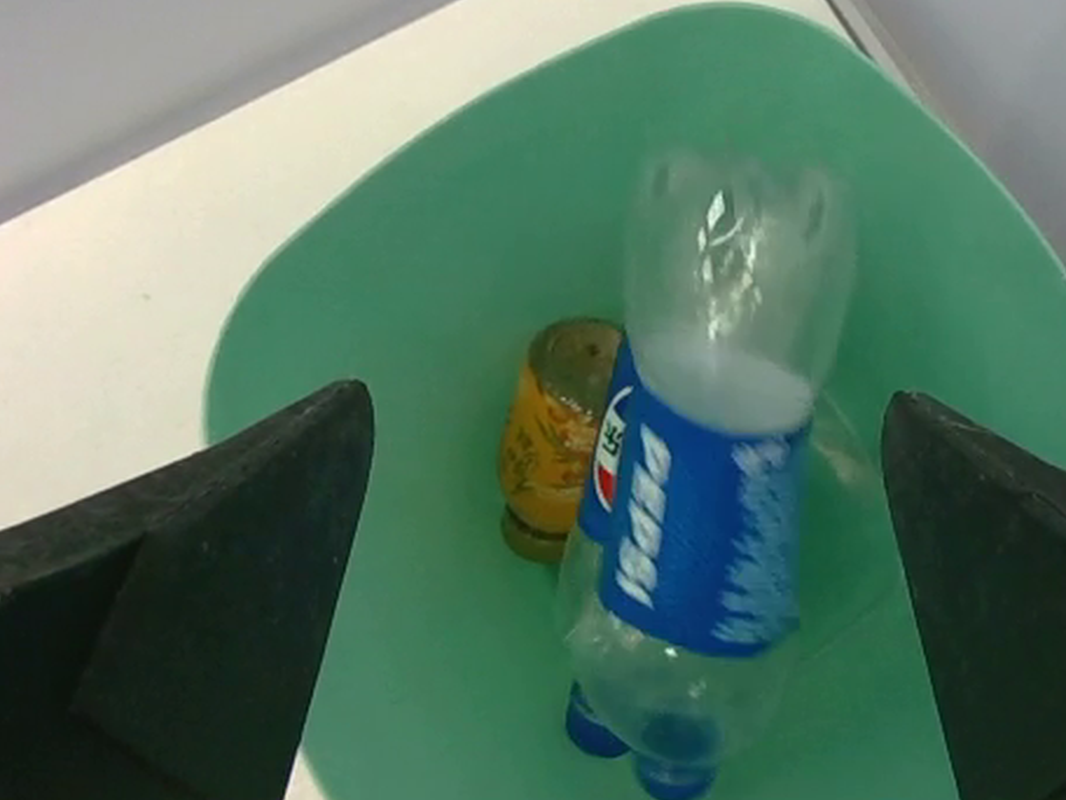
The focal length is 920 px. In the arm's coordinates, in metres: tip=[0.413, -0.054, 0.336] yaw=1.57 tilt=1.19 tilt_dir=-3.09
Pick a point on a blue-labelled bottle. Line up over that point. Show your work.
Blue-labelled bottle: pixel (711, 527)
Spot straight below the gripper: (689, 496)
Offset right in the picture ~ 0.006 m
Offset up in the picture ~ -0.009 m
Picture right, in the arm's axes = (cos(yaw), sin(yaw)) = (cos(1.57), sin(1.57)) = (0.001, 1.000)
Picture up, in the arm's axes = (-sin(yaw), cos(yaw)) = (-1.000, 0.001)
Move = offset right * picture right + offset up * picture up = 0.006 * (0.001, 1.000) + (-0.009) * (-1.000, 0.001) = (0.009, 0.006) m
Target = tip + move = (0.413, -0.054) + (0.009, 0.006) = (0.422, -0.048) m
Distance to move = sqrt(0.009**2 + 0.006**2) = 0.011 m
Already lined up (within 0.02 m)? 0.011 < 0.02, so yes
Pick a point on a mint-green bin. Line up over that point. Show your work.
Mint-green bin: pixel (372, 316)
Spot straight below the gripper: (689, 496)
Offset right in the picture ~ -0.099 m
Offset up in the picture ~ 0.055 m
Picture right, in the arm's axes = (cos(yaw), sin(yaw)) = (cos(1.57), sin(1.57)) = (0.001, 1.000)
Picture up, in the arm's axes = (-sin(yaw), cos(yaw)) = (-1.000, 0.001)
Move = offset right * picture right + offset up * picture up = -0.099 * (0.001, 1.000) + 0.055 * (-1.000, 0.001) = (-0.055, -0.099) m
Target = tip + move = (0.413, -0.054) + (-0.055, -0.099) = (0.358, -0.153) m
Distance to move = sqrt((-0.055)**2 + (-0.099)**2) = 0.113 m
Already lined up (within 0.02 m)? 0.113 >= 0.02, so no
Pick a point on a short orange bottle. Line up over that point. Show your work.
Short orange bottle: pixel (552, 433)
Spot straight below the gripper: (689, 496)
Offset right in the picture ~ -0.061 m
Offset up in the picture ~ 0.033 m
Picture right, in the arm's axes = (cos(yaw), sin(yaw)) = (cos(1.57), sin(1.57)) = (0.001, 1.000)
Picture up, in the arm's axes = (-sin(yaw), cos(yaw)) = (-1.000, 0.001)
Move = offset right * picture right + offset up * picture up = -0.061 * (0.001, 1.000) + 0.033 * (-1.000, 0.001) = (-0.033, -0.061) m
Target = tip + move = (0.413, -0.054) + (-0.033, -0.061) = (0.380, -0.115) m
Distance to move = sqrt((-0.033)**2 + (-0.061)**2) = 0.069 m
Already lined up (within 0.02 m)? 0.069 >= 0.02, so no
